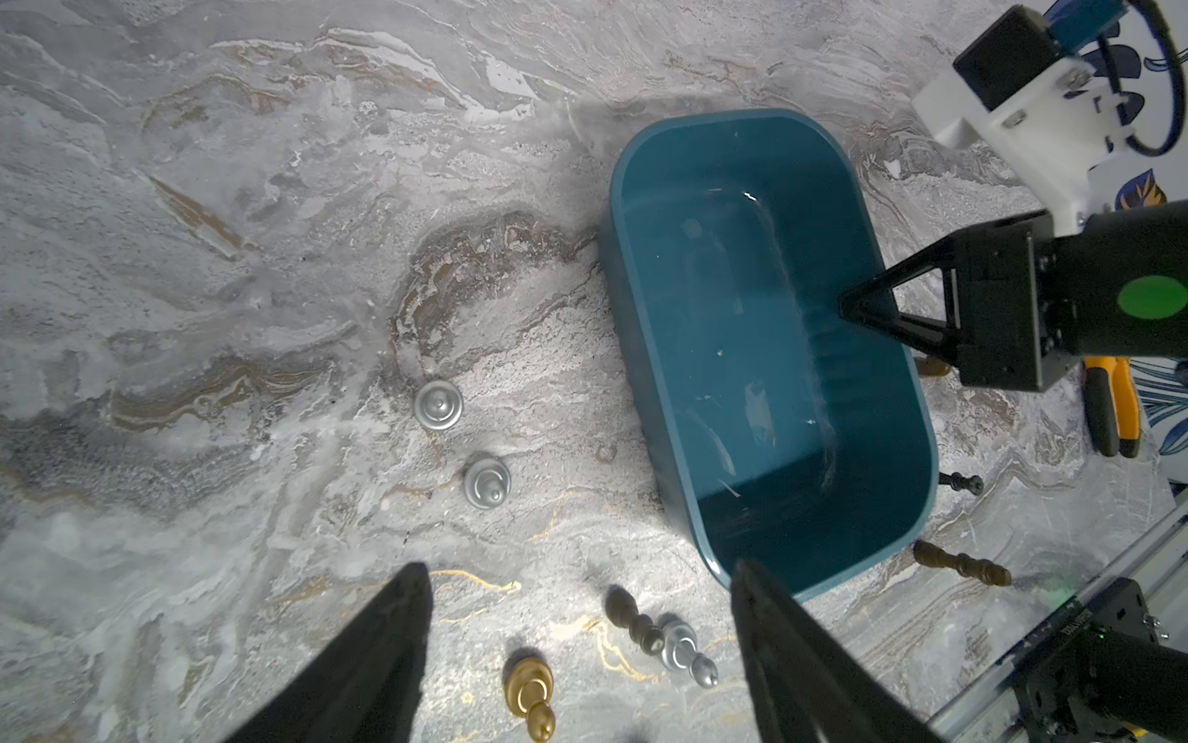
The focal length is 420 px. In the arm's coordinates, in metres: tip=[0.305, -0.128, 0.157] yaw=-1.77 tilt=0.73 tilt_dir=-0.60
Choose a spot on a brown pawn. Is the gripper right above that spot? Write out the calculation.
Brown pawn: pixel (624, 615)
Spot straight below the gripper: (502, 501)
Error right in the image ≈ 0.067 m
Error up in the image ≈ -0.059 m
Image right, in the arm's axes = (cos(yaw), sin(yaw)) = (cos(-1.77), sin(-1.77)) = (-0.198, -0.980)
Image up, in the arm's axes = (-sin(yaw), cos(yaw)) = (0.980, -0.198)
Move = error right × image right + error up × image up = 0.067 × (-0.198, -0.980) + (-0.059) × (0.980, -0.198) = (-0.071, -0.054) m
New position = tip + move = (0.305, -0.128) + (-0.071, -0.054) = (0.234, -0.182) m
Length of the move = √((-0.071)² + (-0.054)²) = 0.089 m
Lined up (within 0.02 m)? 0.089 ≥ 0.02, so no
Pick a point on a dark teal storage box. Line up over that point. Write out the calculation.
Dark teal storage box: pixel (781, 400)
Spot straight below the gripper: (502, 501)
Error right in the image ≈ 0.195 m
Error up in the image ≈ 0.053 m
Image right, in the arm's axes = (cos(yaw), sin(yaw)) = (cos(-1.77), sin(-1.77)) = (-0.198, -0.980)
Image up, in the arm's axes = (-sin(yaw), cos(yaw)) = (0.980, -0.198)
Move = error right × image right + error up × image up = 0.195 × (-0.198, -0.980) + 0.053 × (0.980, -0.198) = (0.013, -0.202) m
New position = tip + move = (0.305, -0.128) + (0.013, -0.202) = (0.318, -0.330) m
Length of the move = √(0.013² + (-0.202)²) = 0.202 m
Already lined up (within 0.02 m)? 0.202 ≥ 0.02, so no
